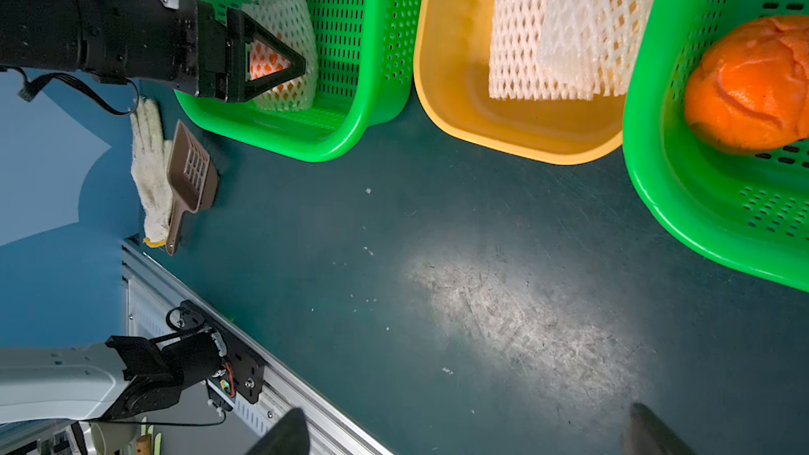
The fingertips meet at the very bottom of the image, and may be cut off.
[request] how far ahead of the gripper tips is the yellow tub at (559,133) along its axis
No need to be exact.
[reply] Roughly 22 centimeters ahead of the tips.
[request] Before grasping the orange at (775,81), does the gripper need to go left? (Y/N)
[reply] N
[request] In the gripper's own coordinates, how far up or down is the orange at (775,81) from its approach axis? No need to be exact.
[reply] The gripper should go 6 centimeters up.
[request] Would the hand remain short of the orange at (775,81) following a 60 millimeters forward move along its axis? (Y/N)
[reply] Y
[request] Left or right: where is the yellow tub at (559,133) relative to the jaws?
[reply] The yellow tub at (559,133)? right.
